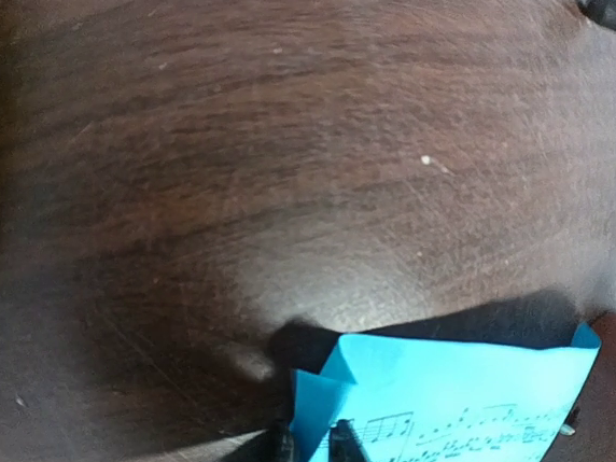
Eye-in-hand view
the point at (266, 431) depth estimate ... 96 mm.
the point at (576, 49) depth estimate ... 123 mm.
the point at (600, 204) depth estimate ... 150 mm.
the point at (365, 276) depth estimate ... 98 mm.
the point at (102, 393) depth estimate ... 75 mm.
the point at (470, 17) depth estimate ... 96 mm.
